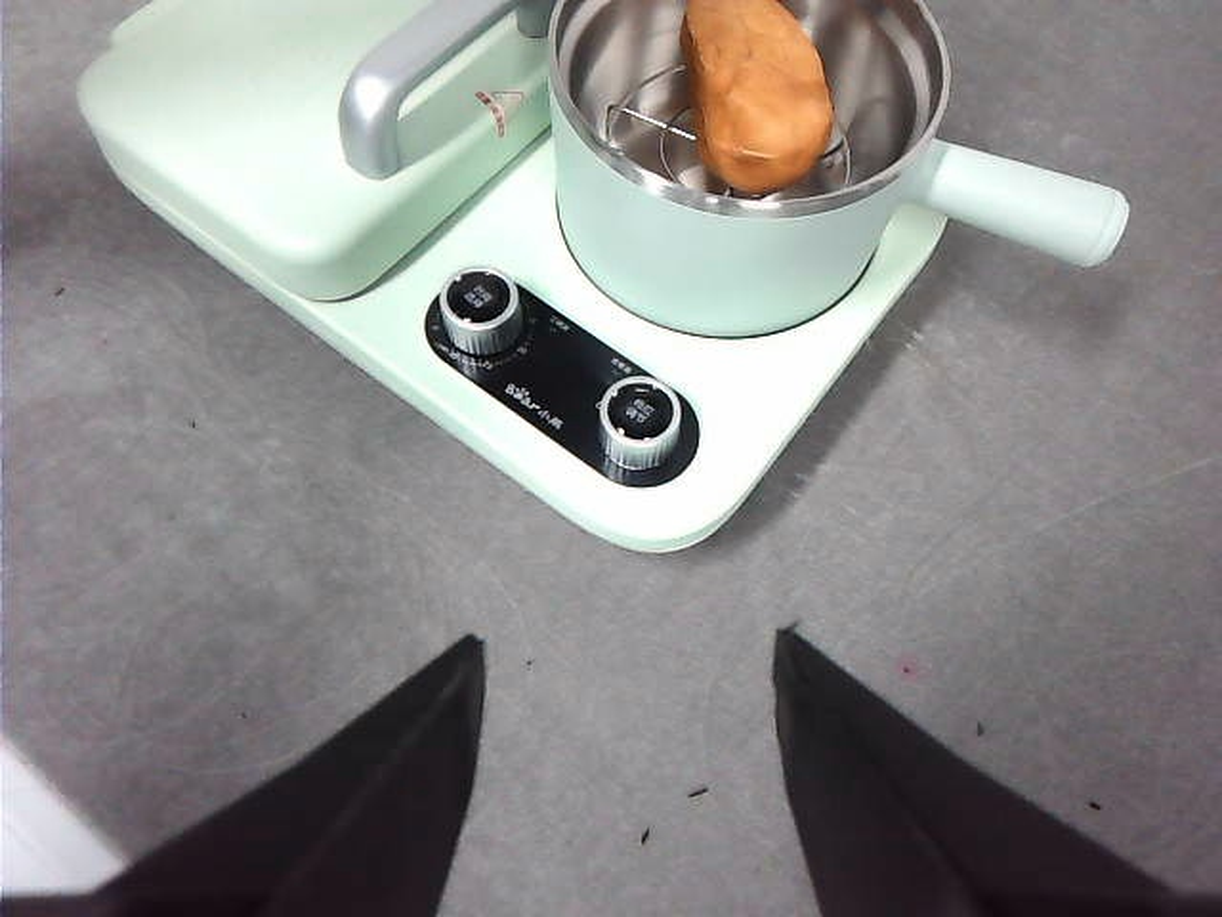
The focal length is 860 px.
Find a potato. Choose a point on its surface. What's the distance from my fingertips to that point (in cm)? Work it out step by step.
Where the fingertips would meet: at (633, 662), depth ~ 12.3 cm
Potato: at (758, 86), depth ~ 33.5 cm
Forward = object depth - fingertip depth = 33.5 - 12.3 = 21.2 cm
Right of the fingertips ~ 5.0 cm
Down from the fingertips ~ -17.3 cm
Distance = sqrt(forward**2 + right**2 + down**2) = sqrt(21.2**2 + 5.0**2 + (-17.3)**2) = 27.8 cm
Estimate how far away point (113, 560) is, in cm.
38.4
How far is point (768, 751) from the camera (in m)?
0.36
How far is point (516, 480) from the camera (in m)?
0.37
